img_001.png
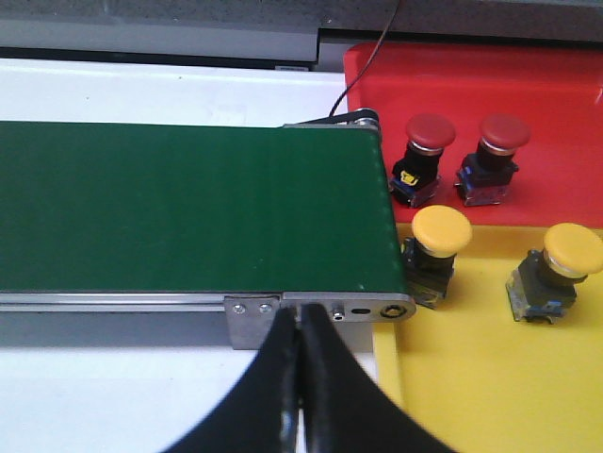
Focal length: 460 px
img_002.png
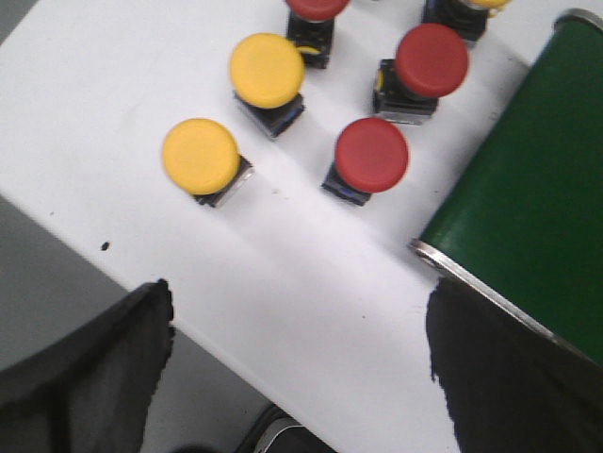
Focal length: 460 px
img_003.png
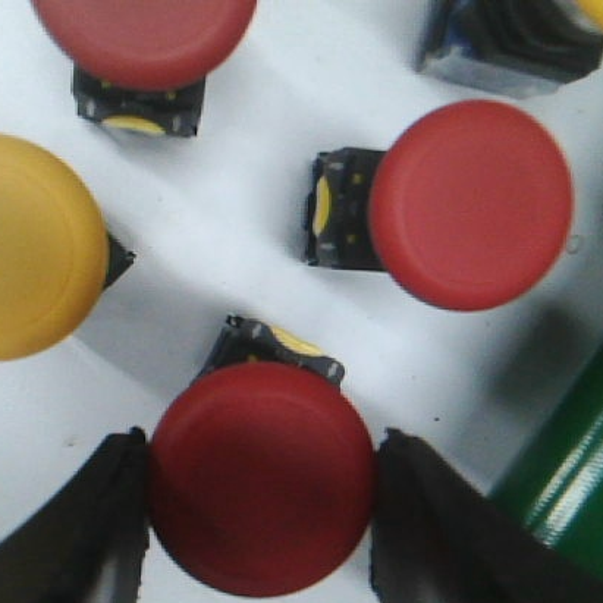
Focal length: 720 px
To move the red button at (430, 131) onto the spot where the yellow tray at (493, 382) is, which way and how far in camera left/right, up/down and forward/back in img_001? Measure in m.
0.029 to the right; 0.175 down; 0.044 back
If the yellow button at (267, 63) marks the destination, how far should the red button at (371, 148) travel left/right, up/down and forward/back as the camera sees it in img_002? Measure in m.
0.053 to the left; 0.043 up; 0.001 forward
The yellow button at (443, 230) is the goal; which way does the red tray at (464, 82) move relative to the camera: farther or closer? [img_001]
closer
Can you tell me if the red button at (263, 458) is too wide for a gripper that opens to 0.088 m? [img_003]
Nope
